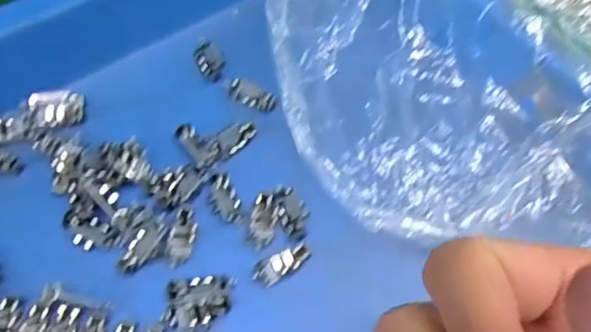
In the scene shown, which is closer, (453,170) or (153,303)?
(153,303)

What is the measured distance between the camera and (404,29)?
0.980 ft

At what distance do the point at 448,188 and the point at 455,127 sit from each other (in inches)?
1.52

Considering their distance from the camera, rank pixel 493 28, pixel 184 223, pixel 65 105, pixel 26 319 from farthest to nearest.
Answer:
pixel 493 28 → pixel 65 105 → pixel 184 223 → pixel 26 319

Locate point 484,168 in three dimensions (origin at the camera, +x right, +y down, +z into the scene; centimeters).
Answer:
(9.3, 0.1, 27.0)

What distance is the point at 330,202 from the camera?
240 mm

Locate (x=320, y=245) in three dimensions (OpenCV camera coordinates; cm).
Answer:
(1.1, 3.4, 23.1)

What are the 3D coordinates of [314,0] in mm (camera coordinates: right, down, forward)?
(10, -88, 289)

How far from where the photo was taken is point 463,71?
0.294 meters

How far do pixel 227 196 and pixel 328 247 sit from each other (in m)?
0.049

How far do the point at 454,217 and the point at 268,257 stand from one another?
0.089 meters

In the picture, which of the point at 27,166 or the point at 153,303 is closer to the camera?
the point at 153,303

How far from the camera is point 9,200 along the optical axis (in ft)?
0.751

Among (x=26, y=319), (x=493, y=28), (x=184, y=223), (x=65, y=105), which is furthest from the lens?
(x=493, y=28)

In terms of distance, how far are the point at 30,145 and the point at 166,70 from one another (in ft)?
0.238

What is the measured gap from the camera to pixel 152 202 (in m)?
0.230

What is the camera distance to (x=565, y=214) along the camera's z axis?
252mm

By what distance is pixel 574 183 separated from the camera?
25.2 centimetres

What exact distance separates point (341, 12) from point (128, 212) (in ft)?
0.515

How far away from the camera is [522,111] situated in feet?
0.923

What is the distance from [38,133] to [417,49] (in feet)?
0.652

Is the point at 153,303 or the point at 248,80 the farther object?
the point at 248,80

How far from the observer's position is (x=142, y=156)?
0.240 meters
